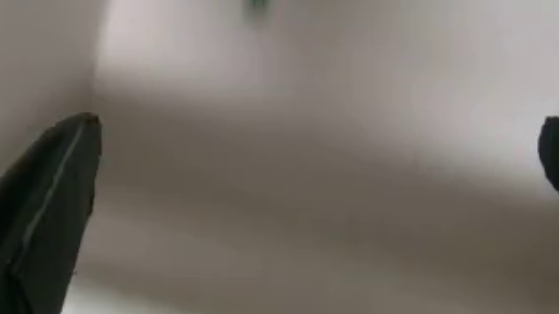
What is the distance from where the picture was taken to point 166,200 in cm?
39.3

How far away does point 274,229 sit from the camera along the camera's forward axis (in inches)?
15.44

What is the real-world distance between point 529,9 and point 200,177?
0.815 feet

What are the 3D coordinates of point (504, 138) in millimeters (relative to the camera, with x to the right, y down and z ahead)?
(150, -13, 387)

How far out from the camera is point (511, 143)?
386 mm

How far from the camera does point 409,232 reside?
39.7cm

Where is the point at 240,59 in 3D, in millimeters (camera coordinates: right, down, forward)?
(-27, -66, 394)

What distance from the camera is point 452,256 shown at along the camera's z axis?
1.305 feet

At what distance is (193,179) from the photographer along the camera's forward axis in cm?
40.0

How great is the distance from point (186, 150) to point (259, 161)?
51 millimetres

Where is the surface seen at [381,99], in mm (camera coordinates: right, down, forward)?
(68, -39, 390)

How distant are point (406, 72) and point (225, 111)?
12.4cm

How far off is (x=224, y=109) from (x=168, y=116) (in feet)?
0.126

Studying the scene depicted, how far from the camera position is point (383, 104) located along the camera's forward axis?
15.37 inches

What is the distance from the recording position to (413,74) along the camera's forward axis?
1.275 ft

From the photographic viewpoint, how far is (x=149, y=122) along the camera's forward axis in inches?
15.72

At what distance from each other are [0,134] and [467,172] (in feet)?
0.936

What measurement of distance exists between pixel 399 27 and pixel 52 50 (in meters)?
0.219
